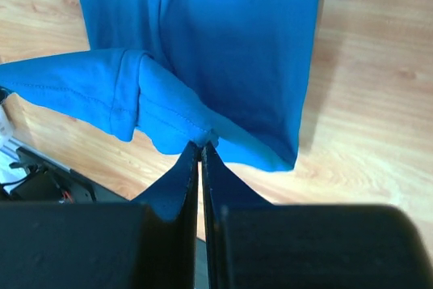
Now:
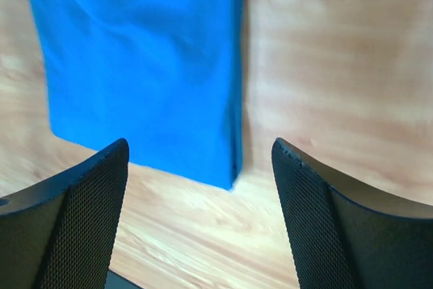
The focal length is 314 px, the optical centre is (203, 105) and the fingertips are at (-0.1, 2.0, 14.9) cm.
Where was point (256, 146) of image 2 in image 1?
[338, 81]
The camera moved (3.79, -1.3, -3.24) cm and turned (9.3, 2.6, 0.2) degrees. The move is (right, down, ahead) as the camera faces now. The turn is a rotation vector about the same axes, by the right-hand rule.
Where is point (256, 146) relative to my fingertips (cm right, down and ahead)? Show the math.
In image 1: (338, 81)
Lens distortion: small
With the camera's turn undone = (338, 81) rotated by (-9.3, -2.6, -0.2) degrees = (321, 132)
Disparity in x = 321 - 256 = 65 px
Pixels from centre = 321 - 203 = 118 px
Depth = (focal length * move right - pixels from centre * move ahead) / disparity = (314 * 3.79 - 118 * (-3.24)) / 65 = (1190.06 - (-382.32)) / 65 = 1572.38 / 65 = 24.2 cm
Right of the camera = (x - centre x) * depth / focal length = (256 - 203) * 24.2 / 314 = 4.1 cm
Down from the camera = (y - centre y) * depth / focal length = (146 - 105) * 24.2 / 314 = 3.2 cm
Offset = (right, down, depth) - fingertips = (4.1, 3.2, 24.2) - (-0.1, 2.0, 14.9) = (4.2, 1.2, 9.3) cm
If I closed now, would that point be between the fingertips? no
